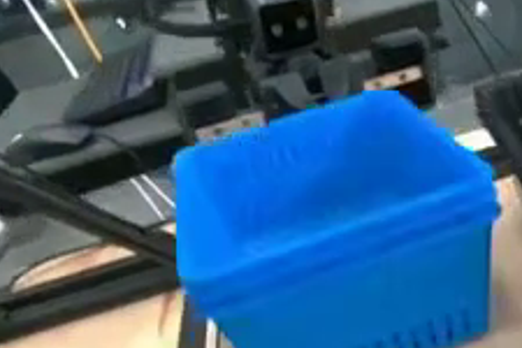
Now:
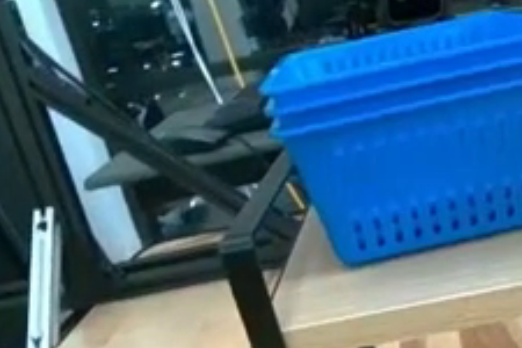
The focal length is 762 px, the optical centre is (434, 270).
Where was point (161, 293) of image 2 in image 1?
[52, 330]
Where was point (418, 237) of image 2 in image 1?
out of view
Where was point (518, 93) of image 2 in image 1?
[435, 246]
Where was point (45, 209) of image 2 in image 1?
out of view
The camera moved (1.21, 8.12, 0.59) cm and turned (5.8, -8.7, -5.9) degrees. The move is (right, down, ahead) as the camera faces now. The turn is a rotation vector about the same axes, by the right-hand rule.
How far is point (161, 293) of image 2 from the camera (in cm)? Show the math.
Same point in image 1: (52, 330)
Lens distortion: small
With the camera's turn undone = (52, 330) rotated by (-5.8, 8.7, 5.9) degrees = (177, 370)
Disparity in y = 370 − 293 = 77 px
Pixels from centre = 370 − 270 = 100 px
Depth = (focal length × move down − pixels from centre × move ahead) / disparity = (762 × 8.12 − 100 × 0.59) / 77 = (6187.44 − 59) / 77 = 6128.44 / 77 = 79.6 cm
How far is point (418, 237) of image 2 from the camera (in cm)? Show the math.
Same point in image 1: out of view, so can't triangulate
Depth ≈ 28.4 cm
